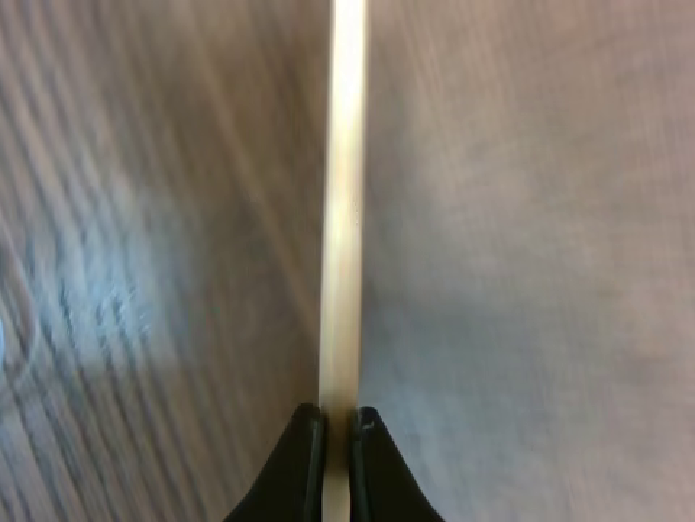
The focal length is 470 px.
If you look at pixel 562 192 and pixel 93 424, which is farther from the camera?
pixel 562 192

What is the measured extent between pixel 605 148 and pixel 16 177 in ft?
0.480

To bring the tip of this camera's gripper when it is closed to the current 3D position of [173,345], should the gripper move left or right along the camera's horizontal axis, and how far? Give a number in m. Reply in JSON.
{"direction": "left", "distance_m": 0.036}

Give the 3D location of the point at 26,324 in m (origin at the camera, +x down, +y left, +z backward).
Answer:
(0.013, 0.067, -0.096)

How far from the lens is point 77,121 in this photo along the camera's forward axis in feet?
0.318

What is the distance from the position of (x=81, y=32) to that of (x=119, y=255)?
47mm

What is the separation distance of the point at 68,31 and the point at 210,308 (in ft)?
0.214

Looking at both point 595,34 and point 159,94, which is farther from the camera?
point 595,34

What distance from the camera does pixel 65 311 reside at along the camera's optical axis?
98 millimetres

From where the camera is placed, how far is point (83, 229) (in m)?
0.098

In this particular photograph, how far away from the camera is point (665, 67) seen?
137 mm

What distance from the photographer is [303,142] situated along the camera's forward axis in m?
0.110

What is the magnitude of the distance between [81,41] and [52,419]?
0.263 ft

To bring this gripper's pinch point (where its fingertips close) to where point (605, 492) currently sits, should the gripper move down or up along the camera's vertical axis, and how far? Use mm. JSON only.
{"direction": "down", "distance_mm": 34}

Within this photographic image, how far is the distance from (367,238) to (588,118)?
72 mm

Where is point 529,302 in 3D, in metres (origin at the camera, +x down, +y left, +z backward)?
(0.011, -0.049, -0.128)

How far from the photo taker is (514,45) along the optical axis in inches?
4.86

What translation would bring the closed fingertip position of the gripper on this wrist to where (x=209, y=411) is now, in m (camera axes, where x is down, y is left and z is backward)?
(0.000, 0.029, -0.012)

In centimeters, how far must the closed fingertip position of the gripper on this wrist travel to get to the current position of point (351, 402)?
0.9

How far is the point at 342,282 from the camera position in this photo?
10.6 centimetres

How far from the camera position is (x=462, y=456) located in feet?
0.409

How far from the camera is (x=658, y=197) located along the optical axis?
0.138m

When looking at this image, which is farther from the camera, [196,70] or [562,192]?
[562,192]

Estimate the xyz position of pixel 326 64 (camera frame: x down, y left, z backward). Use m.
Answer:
(-0.046, 0.005, -0.111)
